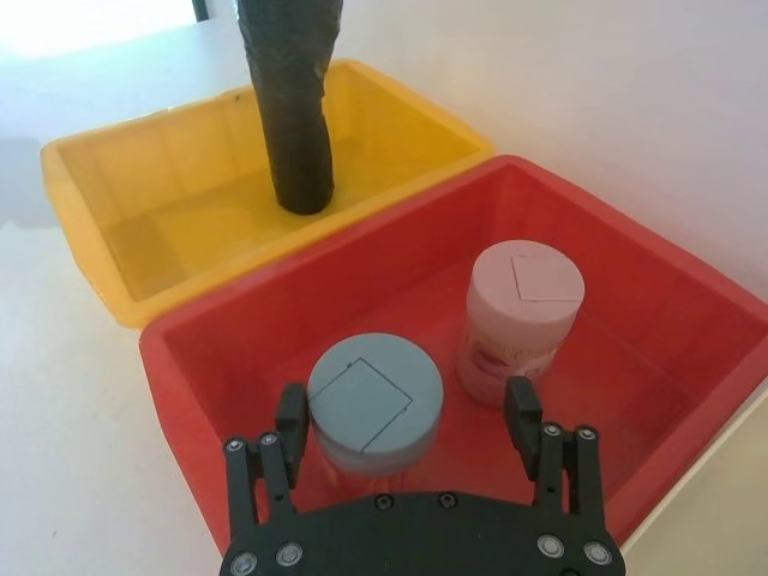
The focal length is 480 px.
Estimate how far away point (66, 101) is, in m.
0.483
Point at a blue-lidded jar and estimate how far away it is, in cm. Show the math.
Position in the image: (370, 397)
Edge pixels: (312, 422), (442, 404)
Size in pixels = √((442 - 312)² + (422 - 404)²) = 131 px
Actual size ≈ 4.6 cm
Distance from the camera = focal length · actual size / size in pixels = 480 · 4.6 / 131 = 16.9 cm
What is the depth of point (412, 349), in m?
0.183
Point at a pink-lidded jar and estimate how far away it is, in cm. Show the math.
Position in the image: (522, 315)
Edge pixels: (466, 313), (567, 334)
Size in pixels = √((567 - 466)² + (334 - 313)²) = 103 px
Actual size ≈ 4.5 cm
Distance from the camera = focal length · actual size / size in pixels = 480 · 4.5 / 103 = 21.0 cm
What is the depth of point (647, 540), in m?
0.216
